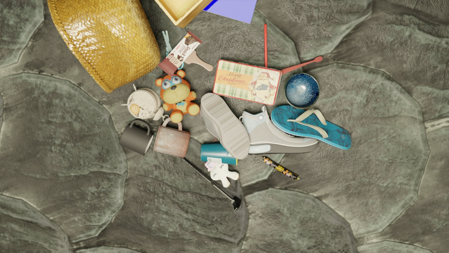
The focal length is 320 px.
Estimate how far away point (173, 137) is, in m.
1.005
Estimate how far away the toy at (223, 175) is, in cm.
110.6
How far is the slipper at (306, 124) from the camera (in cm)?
103.4
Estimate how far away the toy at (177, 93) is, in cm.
102.8
